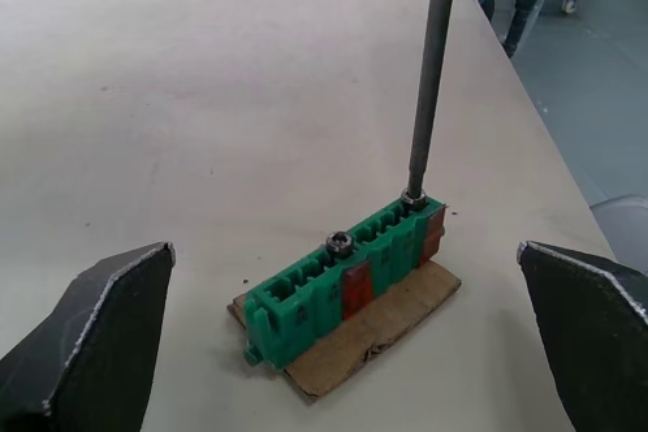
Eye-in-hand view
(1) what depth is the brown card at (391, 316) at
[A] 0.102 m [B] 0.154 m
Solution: [A] 0.102 m
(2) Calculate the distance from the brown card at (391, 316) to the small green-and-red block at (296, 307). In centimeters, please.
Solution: 2.4 cm
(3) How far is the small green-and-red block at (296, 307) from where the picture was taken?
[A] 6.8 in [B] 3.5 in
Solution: [B] 3.5 in
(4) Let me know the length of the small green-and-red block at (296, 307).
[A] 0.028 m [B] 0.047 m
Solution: [B] 0.047 m
